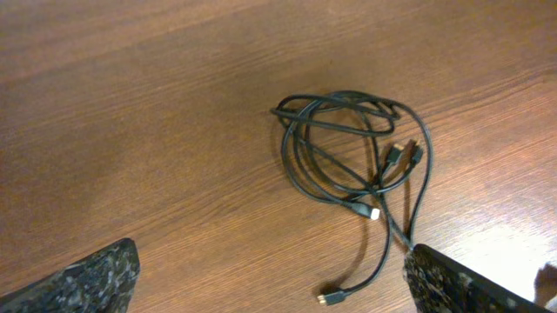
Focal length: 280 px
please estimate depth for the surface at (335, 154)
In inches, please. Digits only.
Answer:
14.1
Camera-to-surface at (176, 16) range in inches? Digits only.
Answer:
16.3
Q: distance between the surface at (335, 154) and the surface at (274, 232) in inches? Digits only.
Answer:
4.8
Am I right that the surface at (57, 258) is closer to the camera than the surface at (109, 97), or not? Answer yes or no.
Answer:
yes
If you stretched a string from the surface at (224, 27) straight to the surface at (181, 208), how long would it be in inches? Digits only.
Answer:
10.4
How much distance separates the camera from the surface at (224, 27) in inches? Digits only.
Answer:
16.2
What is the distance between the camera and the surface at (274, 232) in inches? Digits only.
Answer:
12.9
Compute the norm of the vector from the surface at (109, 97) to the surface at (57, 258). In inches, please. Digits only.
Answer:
7.9
